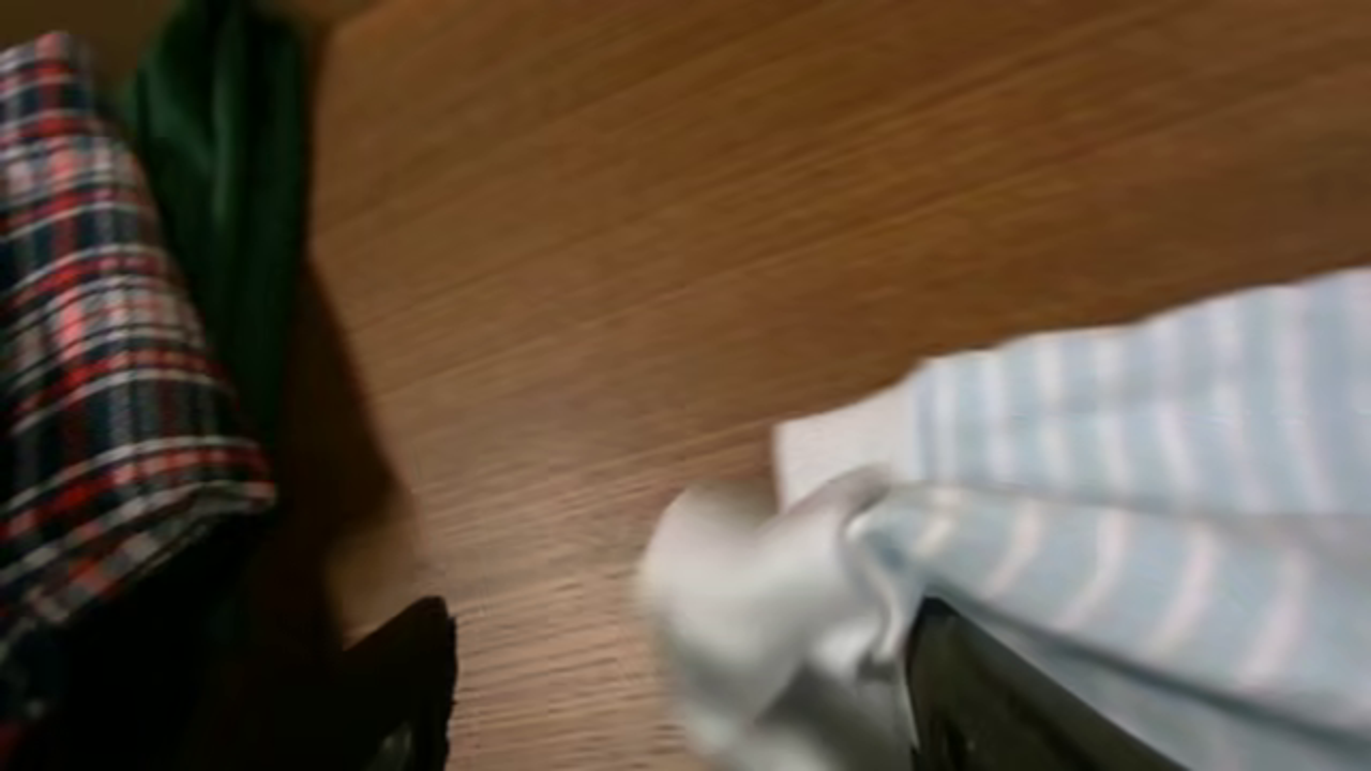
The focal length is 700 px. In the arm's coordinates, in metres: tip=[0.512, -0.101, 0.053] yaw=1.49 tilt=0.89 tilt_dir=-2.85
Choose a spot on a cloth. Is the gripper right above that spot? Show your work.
Cloth: at (1117, 489)
Where the gripper would land: (764, 636)
Gap right in the picture ≈ 0.063 m
Gap up in the picture ≈ 0.026 m
Picture right, in the arm's axes = (cos(yaw), sin(yaw)) = (cos(1.49), sin(1.49)) = (0.081, 0.997)
Picture up, in the arm's axes = (-sin(yaw), cos(yaw)) = (-0.997, 0.081)
Move = gap right × picture right + gap up × picture up = 0.063 × (0.081, 0.997) + 0.026 × (-0.997, 0.081) = (-0.021, 0.065) m
Target = tip + move = (0.512, -0.101) + (-0.021, 0.065) = (0.491, -0.036) m
Distance to move = √((-0.021)² + 0.065²) = 0.068 m
Lined up (within 0.02 m)? 0.068 ≥ 0.02, so no
